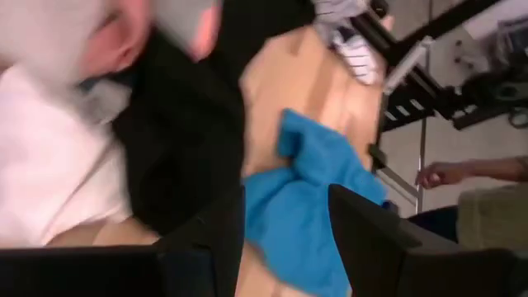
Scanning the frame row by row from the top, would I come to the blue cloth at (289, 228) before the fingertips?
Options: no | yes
no
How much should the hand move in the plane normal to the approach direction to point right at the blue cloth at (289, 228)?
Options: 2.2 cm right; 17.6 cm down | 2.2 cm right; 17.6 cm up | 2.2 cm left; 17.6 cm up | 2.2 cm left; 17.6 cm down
2.2 cm right; 17.6 cm down
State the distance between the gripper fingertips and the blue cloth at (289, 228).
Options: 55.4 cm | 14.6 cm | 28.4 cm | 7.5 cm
28.4 cm
